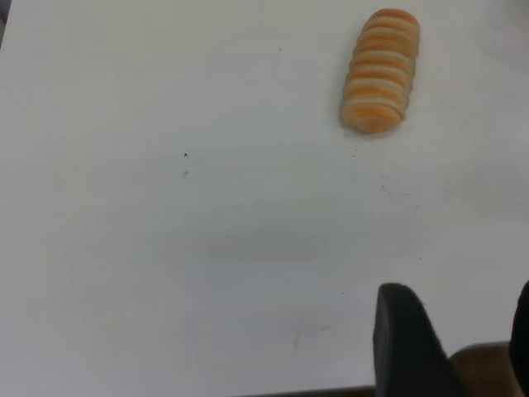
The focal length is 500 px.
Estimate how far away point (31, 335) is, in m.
0.43
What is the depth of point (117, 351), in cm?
42.0
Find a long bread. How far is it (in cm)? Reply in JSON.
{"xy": [382, 70], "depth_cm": 47.9}
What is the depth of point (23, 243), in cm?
46.7
